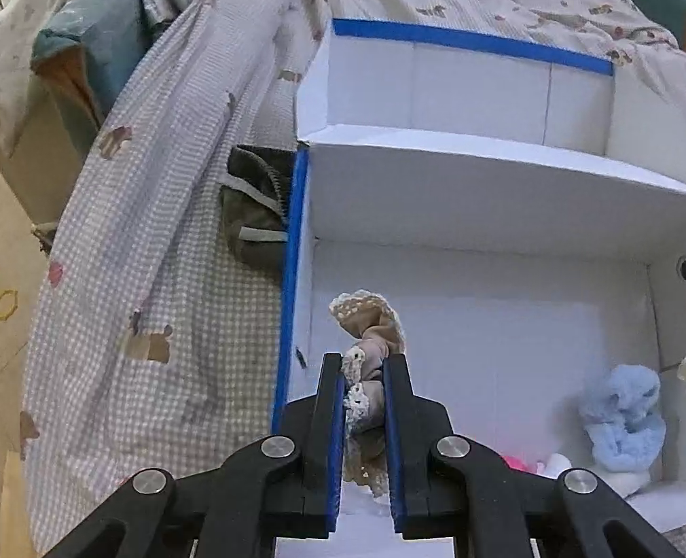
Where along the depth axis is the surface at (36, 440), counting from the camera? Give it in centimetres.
About 27.8 centimetres.
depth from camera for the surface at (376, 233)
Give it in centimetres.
About 32.7 centimetres.
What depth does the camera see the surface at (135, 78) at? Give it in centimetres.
About 41.4 centimetres.
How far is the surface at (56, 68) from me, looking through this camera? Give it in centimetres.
About 32.3 centimetres.
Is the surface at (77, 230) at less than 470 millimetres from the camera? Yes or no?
Yes.
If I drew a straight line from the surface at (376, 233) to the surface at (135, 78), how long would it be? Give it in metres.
About 0.352 metres.
